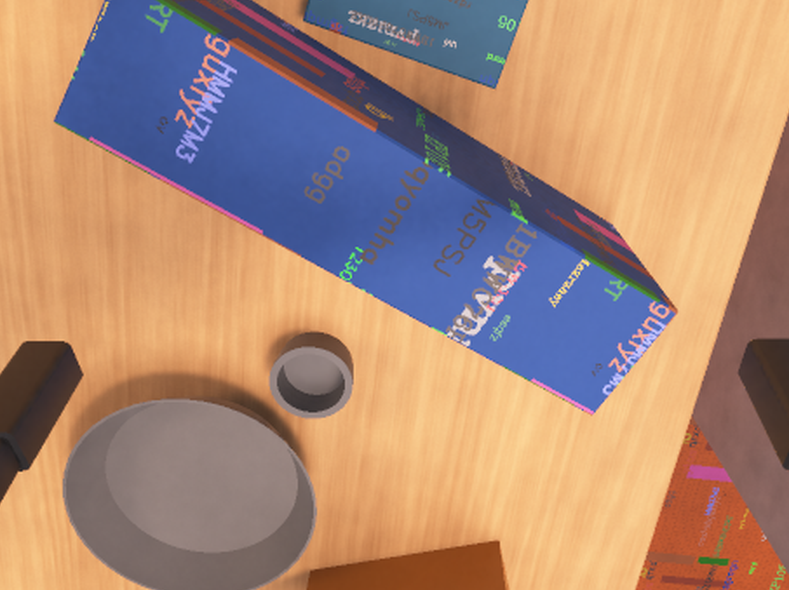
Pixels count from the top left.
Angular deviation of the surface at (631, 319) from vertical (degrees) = 90 degrees
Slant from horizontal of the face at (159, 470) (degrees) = 0 degrees
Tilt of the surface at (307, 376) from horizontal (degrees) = 0 degrees
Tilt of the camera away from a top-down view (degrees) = 25 degrees
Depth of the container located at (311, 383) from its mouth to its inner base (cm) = 1.2 cm
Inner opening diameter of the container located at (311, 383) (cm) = 2.8 cm
